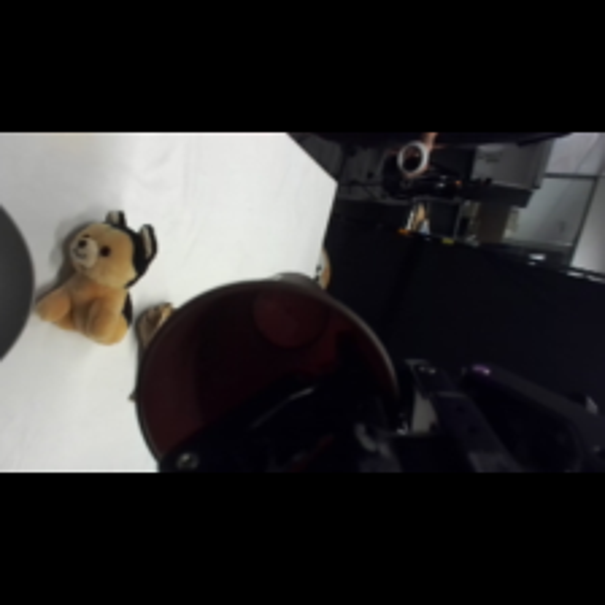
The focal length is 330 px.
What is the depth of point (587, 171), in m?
3.64
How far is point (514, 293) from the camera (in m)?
1.90
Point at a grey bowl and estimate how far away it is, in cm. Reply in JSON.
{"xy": [12, 290], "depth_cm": 24.8}
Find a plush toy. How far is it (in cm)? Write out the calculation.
Position in the image: (98, 284)
Opposite edges: (74, 331), (125, 224)
Size in pixels = √((125 - 74)² + (331 - 224)²) = 119 px
Real size ≈ 11.4 cm
Distance from the camera = focal length · real size / size in pixels = 330 · 11.4 / 119 = 31.6 cm
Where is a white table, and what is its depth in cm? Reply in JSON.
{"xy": [230, 203], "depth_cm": 50.9}
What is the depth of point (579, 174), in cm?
368.2
